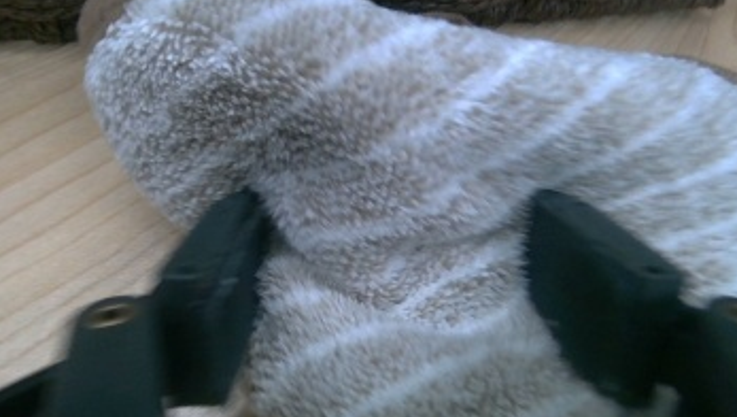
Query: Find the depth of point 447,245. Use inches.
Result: approximately 3.5 in
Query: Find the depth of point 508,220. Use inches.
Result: approximately 3.6 in
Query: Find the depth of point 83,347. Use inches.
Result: approximately 2.2 in
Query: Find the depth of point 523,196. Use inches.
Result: approximately 3.6 in
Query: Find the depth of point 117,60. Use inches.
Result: approximately 3.3 in
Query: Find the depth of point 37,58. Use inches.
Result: approximately 5.7 in
